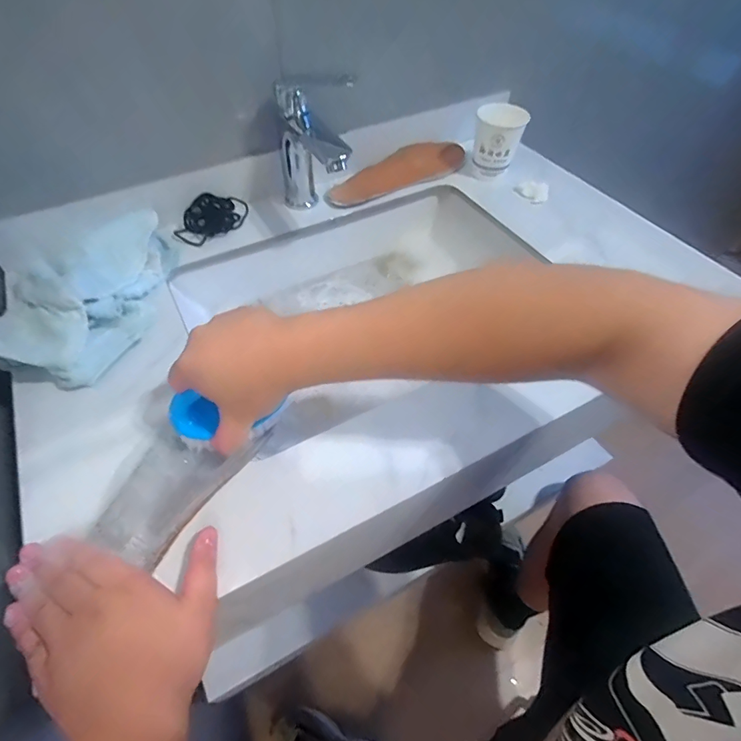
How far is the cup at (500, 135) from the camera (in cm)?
66.5
